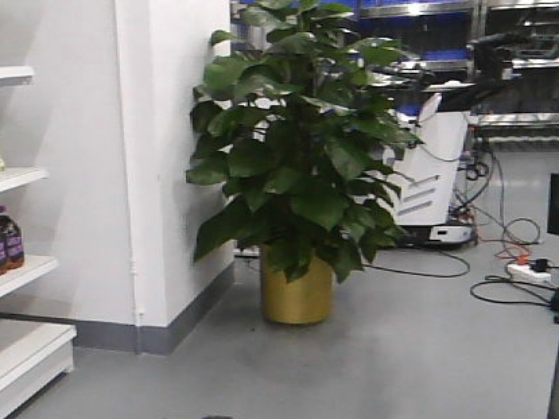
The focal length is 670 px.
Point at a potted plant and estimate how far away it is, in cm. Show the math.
Position in the image: (292, 121)
Endpoints: (195, 152), (392, 169)
Span in the image = sqrt((392 - 195)^2 + (169 - 152)^2) = 198 px
Real span: about 73.3 cm
Depth = focal length * real span / span in the image = 670 * 73.3 / 198 = 248.0 cm
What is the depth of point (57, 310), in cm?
260.0
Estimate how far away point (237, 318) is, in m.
2.789
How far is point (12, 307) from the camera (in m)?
2.670
